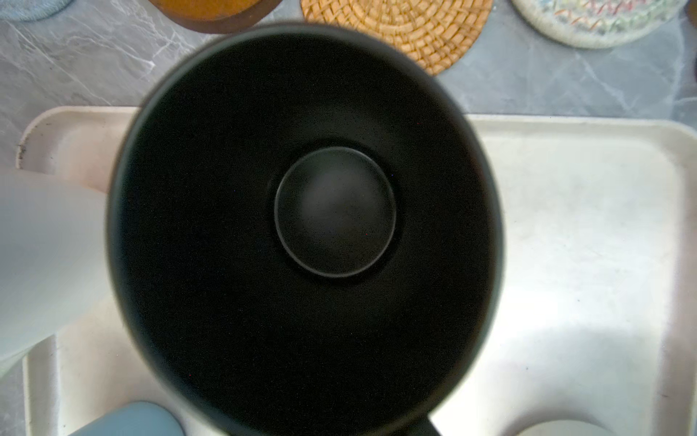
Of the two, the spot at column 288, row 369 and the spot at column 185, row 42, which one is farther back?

the spot at column 185, row 42

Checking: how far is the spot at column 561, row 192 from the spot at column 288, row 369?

roughly 16.0 centimeters

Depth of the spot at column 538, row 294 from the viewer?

roughly 13.8 centimeters

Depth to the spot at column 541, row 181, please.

roughly 13.5 centimeters

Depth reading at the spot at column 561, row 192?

roughly 13.4 centimeters

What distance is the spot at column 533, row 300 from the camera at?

roughly 13.8 centimeters

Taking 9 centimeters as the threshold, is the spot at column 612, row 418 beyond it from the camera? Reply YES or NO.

YES

